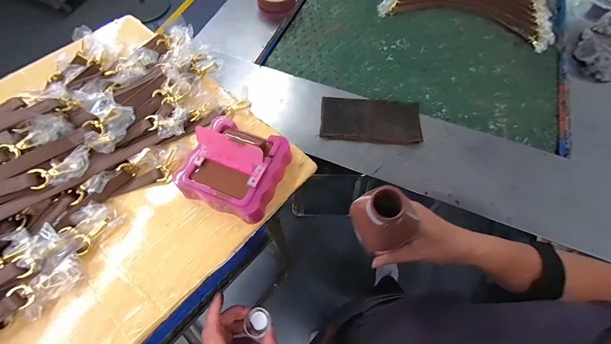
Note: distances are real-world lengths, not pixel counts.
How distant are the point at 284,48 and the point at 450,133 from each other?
0.519 metres

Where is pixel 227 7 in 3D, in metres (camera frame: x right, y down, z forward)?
(-0.253, -0.536, 0.858)

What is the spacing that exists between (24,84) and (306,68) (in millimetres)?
582

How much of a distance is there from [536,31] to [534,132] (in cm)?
38.7

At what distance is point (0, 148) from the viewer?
0.921ft

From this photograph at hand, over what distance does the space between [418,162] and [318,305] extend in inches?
33.33

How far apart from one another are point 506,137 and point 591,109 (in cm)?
20.5

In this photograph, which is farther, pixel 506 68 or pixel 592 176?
pixel 506 68

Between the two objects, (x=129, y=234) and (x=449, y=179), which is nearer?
(x=129, y=234)

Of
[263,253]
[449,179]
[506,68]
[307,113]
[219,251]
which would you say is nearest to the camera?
[219,251]

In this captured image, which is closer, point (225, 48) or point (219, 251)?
point (219, 251)

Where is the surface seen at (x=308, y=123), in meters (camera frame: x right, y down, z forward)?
(0.006, -0.118, 0.645)

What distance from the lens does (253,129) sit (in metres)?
0.375

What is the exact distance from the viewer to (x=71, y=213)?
29.6 cm

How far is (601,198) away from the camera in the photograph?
559mm

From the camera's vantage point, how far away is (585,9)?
0.813m

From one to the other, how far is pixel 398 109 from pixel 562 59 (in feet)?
1.813

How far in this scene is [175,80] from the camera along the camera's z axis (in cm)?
37.0

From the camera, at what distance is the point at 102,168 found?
0.322 m

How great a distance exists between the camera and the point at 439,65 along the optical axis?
754mm

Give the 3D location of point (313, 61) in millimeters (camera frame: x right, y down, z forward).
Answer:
(23, -316, 757)

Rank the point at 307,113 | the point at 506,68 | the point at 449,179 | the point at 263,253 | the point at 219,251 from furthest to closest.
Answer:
the point at 263,253 → the point at 506,68 → the point at 307,113 → the point at 449,179 → the point at 219,251

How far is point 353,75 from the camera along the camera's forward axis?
739 mm
